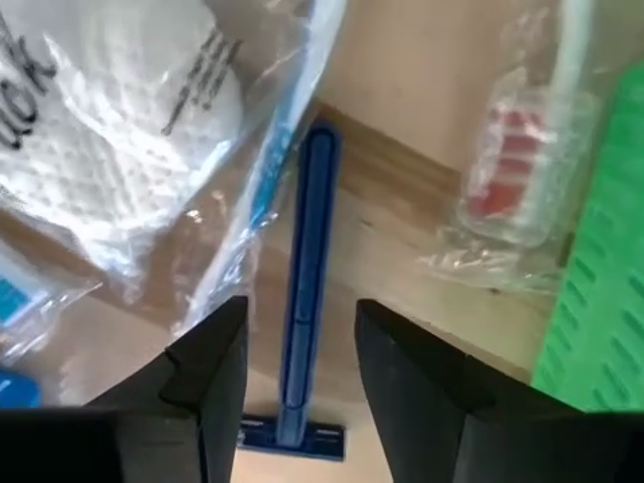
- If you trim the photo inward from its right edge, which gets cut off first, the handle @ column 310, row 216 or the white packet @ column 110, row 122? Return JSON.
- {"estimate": "the handle"}
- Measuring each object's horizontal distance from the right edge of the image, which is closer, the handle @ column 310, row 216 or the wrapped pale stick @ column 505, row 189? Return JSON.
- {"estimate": "the wrapped pale stick"}
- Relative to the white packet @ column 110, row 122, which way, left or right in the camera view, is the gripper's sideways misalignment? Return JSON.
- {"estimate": "right"}
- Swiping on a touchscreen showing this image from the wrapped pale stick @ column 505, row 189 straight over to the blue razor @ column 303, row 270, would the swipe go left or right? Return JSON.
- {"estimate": "left"}
